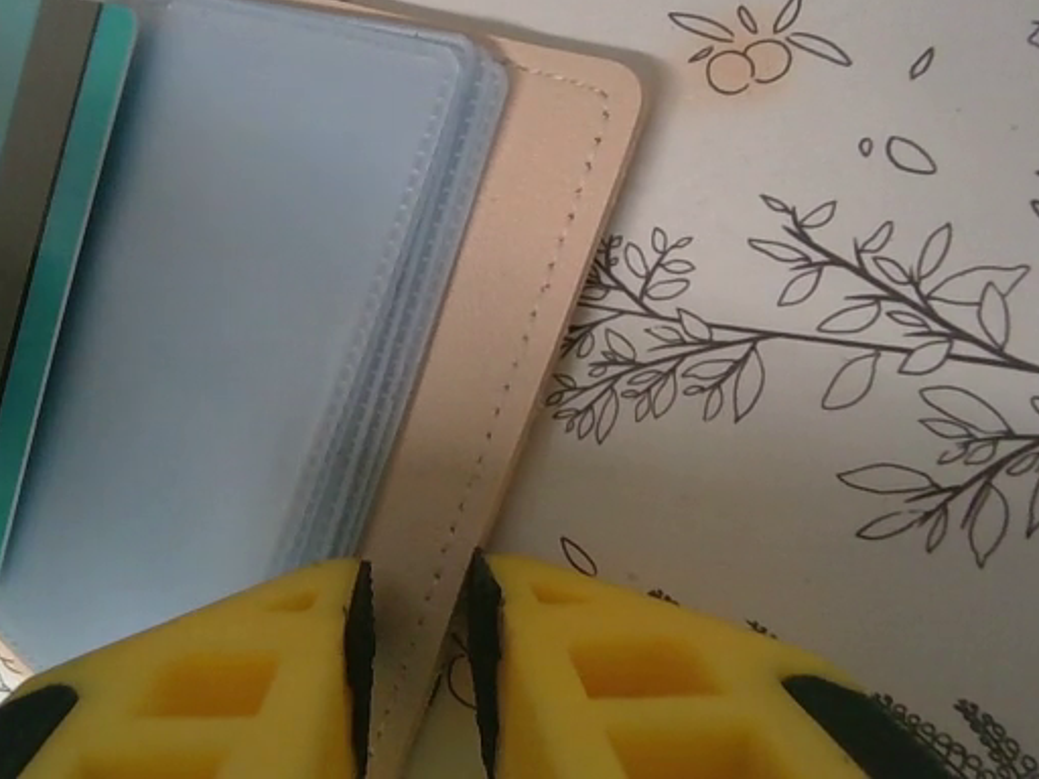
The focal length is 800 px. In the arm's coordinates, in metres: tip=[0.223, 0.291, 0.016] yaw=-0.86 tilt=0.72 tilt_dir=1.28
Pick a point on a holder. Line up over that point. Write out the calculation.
Holder: pixel (540, 272)
Where the gripper would land: (423, 593)
Error right in the picture ≈ 0.016 m
Error up in the picture ≈ 0.037 m
Picture right, in the arm's axes = (cos(yaw), sin(yaw)) = (cos(-0.86), sin(-0.86)) = (0.652, -0.758)
Picture up, in the arm's axes = (-sin(yaw), cos(yaw)) = (0.758, 0.652)
Move = error right * picture right + error up * picture up = 0.016 * (0.652, -0.758) + 0.037 * (0.758, 0.652) = (0.038, 0.012) m
New position = tip + move = (0.223, 0.291) + (0.038, 0.012) = (0.261, 0.303) m
Length of the move = sqrt(0.038^2 + 0.012^2) = 0.040 m
Lined up to begin with (within 0.02 m)? 0.040 >= 0.02, so no
